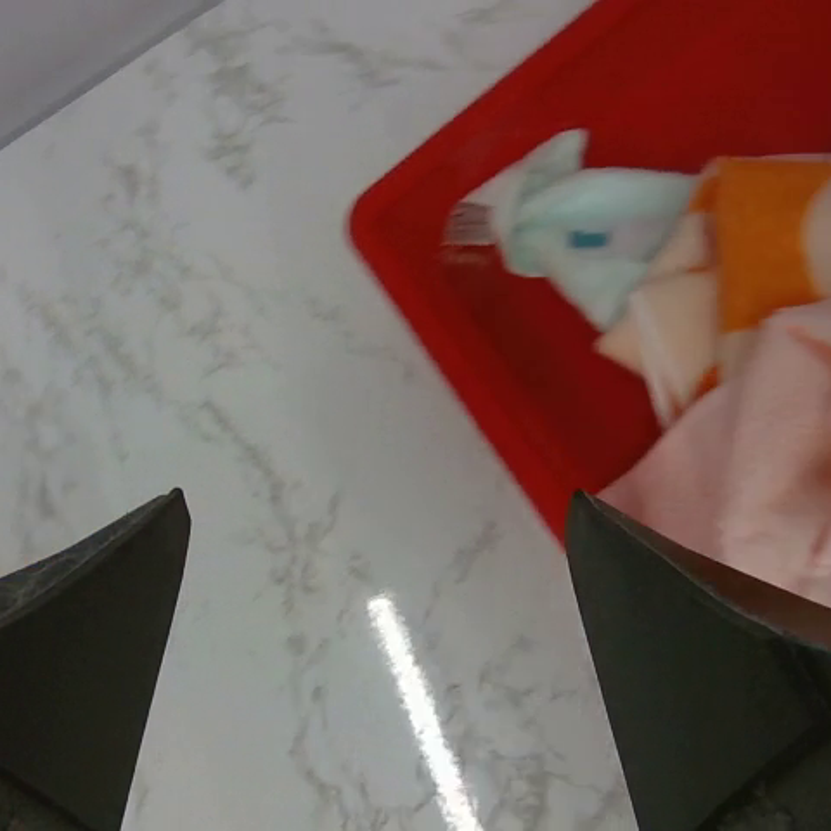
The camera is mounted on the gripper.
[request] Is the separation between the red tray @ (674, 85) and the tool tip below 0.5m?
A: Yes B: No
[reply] A: Yes
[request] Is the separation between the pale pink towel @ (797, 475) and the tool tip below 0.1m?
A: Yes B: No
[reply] B: No
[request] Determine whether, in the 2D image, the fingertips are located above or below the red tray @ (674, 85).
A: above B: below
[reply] B: below
